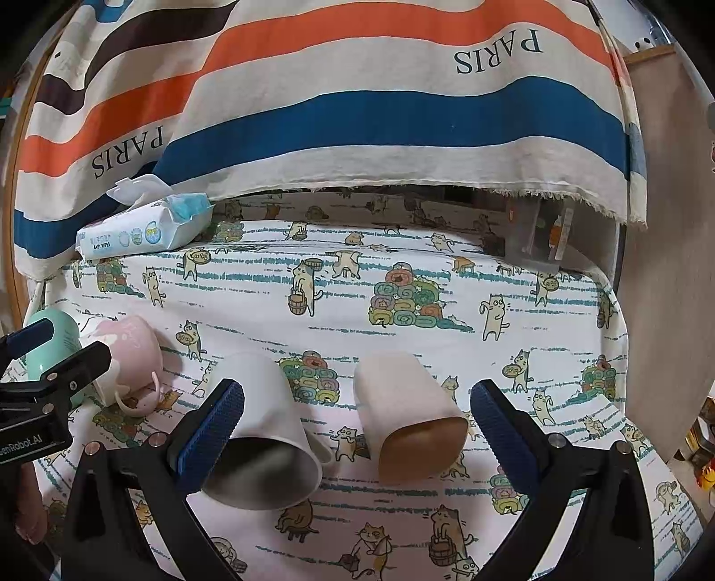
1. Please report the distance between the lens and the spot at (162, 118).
25.0 cm
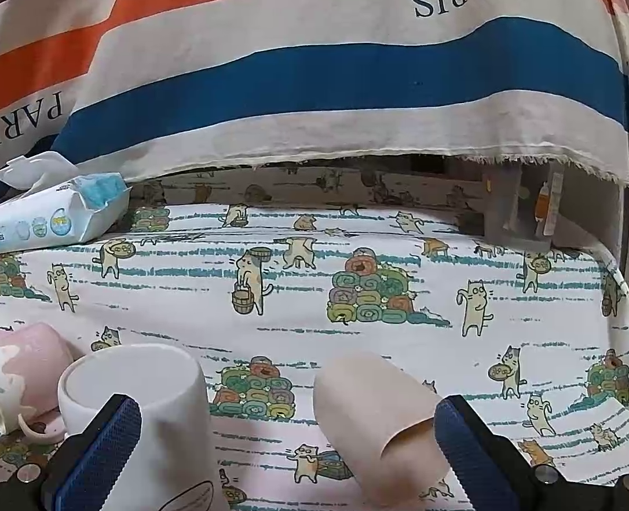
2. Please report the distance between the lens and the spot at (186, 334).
29.1 cm
